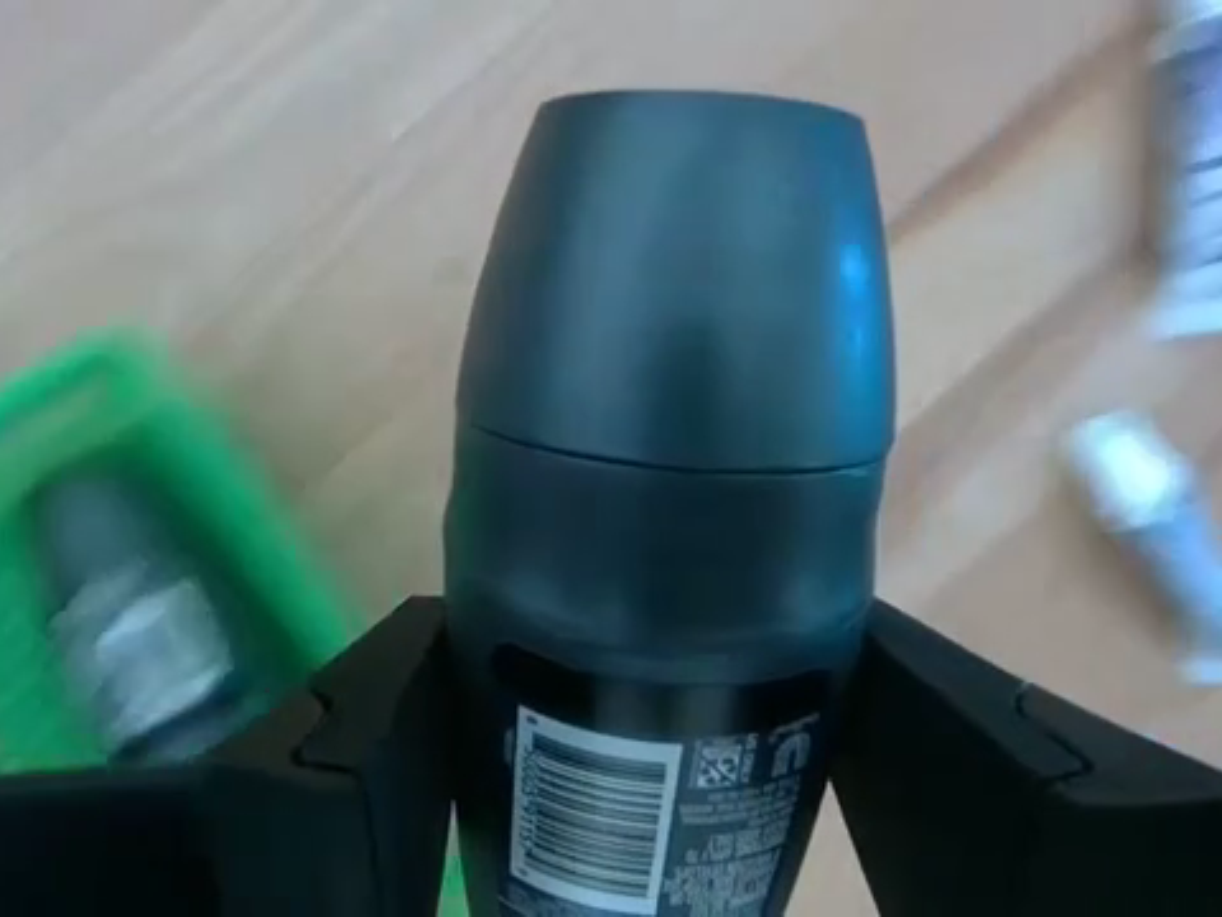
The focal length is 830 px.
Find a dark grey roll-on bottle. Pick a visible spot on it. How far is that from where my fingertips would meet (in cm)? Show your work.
Where the fingertips would meet: at (638, 611), depth ≈ 11.0 cm
Dark grey roll-on bottle: at (675, 378), depth ≈ 7.4 cm
Ahead = object depth − fingertip depth = 7.4 − 11.0 = -3.6 cm
Right of the fingertips ≈ 0.0 cm
Down from the fingertips ≈ -2.7 cm
Straight-line distance = √(ahead² + right² + down²) = √((-3.6)² + 0.0² + (-2.7)²) = 4.5 cm
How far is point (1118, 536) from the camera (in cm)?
24.4
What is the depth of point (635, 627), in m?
0.077
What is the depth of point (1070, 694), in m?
0.251
